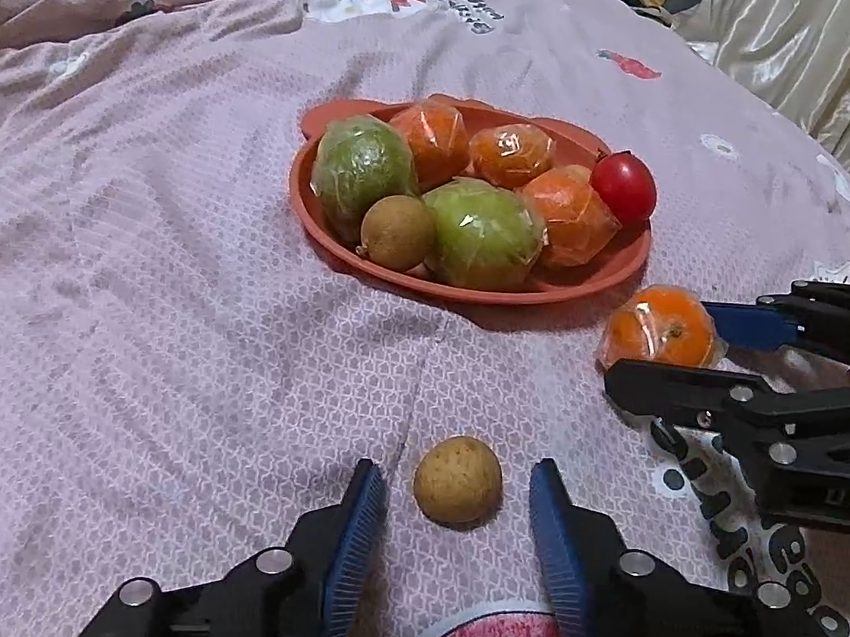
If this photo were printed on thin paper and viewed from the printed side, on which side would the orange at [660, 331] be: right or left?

right

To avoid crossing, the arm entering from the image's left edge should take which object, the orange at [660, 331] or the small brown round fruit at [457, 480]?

the small brown round fruit

